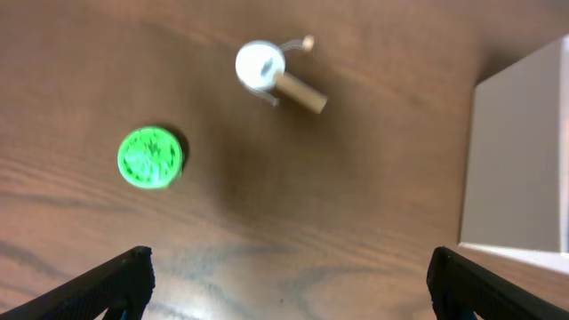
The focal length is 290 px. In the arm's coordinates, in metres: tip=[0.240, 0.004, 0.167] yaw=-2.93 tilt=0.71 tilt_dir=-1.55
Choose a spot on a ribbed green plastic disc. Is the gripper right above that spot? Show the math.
Ribbed green plastic disc: at (151, 156)
Where the gripper would land: (252, 243)
Error right in the picture ≈ -0.090 m
Error up in the picture ≈ 0.071 m
Picture right, in the arm's axes = (cos(yaw), sin(yaw)) = (cos(-2.93), sin(-2.93)) = (-0.978, -0.210)
Picture up, in the arm's axes = (-sin(yaw), cos(yaw)) = (0.210, -0.978)
Move = error right * picture right + error up * picture up = -0.090 * (-0.978, -0.210) + 0.071 * (0.210, -0.978) = (0.103, -0.051) m
Goal = tip + move = (0.240, 0.004) + (0.103, -0.051) = (0.343, -0.047) m
Distance to move = sqrt(0.103^2 + (-0.051)^2) = 0.115 m
Lined up (within 0.02 m)? 0.115 >= 0.02, so no
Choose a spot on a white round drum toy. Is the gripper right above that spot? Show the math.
White round drum toy: at (260, 61)
Where the gripper would land: (252, 243)
Error right in the picture ≈ -0.001 m
Error up in the picture ≈ 0.175 m
Picture right, in the arm's axes = (cos(yaw), sin(yaw)) = (cos(-2.93), sin(-2.93)) = (-0.978, -0.210)
Picture up, in the arm's axes = (-sin(yaw), cos(yaw)) = (0.210, -0.978)
Move = error right * picture right + error up * picture up = -0.001 * (-0.978, -0.210) + 0.175 * (0.210, -0.978) = (0.038, -0.171) m
Goal = tip + move = (0.240, 0.004) + (0.038, -0.171) = (0.278, -0.167) m
Distance to move = sqrt(0.038^2 + (-0.171)^2) = 0.175 m
Lined up (within 0.02 m)? 0.175 >= 0.02, so no
